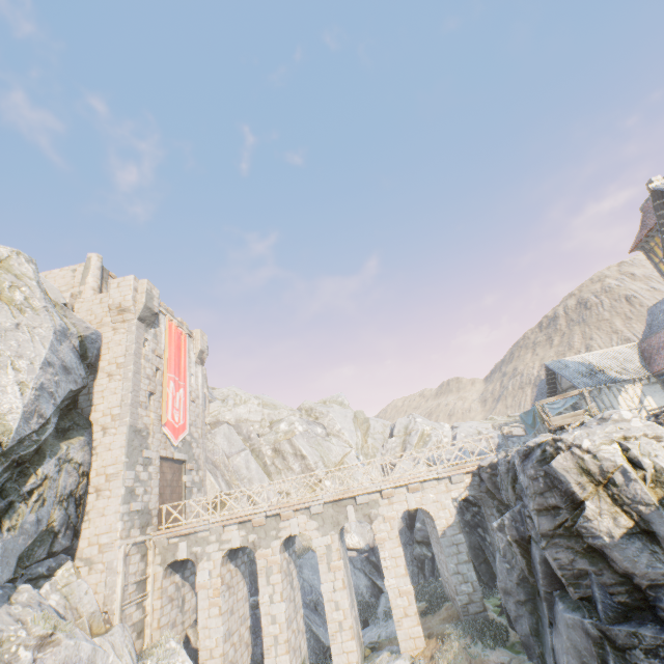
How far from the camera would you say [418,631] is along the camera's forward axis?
48.1 feet

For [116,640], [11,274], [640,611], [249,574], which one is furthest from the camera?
[249,574]

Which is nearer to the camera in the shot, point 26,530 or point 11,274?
point 26,530

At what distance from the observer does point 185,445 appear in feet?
74.5

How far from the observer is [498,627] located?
45.4ft

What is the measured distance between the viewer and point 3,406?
35.5 ft

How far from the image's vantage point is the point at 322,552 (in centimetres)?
1628

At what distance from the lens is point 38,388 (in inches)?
489

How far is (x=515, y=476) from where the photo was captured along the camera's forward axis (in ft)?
42.6

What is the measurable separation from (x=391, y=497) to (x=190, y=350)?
740 inches

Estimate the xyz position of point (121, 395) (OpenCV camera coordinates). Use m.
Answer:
(-11.55, 3.51, 18.25)

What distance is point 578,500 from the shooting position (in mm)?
9312

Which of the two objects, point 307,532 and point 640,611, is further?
point 307,532

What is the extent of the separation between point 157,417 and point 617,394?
3172cm

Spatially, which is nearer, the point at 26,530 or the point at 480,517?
the point at 26,530

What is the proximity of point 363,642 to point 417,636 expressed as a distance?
4807mm

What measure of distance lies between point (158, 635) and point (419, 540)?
18516 mm

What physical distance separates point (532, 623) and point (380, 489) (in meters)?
7.33

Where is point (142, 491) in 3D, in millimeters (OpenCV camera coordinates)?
(-9954, 8372, 17453)

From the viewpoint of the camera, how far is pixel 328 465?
34.3 m

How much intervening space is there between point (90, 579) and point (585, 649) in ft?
60.9

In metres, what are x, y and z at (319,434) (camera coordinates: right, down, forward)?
(-1.45, 11.45, 37.19)

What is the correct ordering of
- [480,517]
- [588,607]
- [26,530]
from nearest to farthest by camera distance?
1. [588,607]
2. [26,530]
3. [480,517]
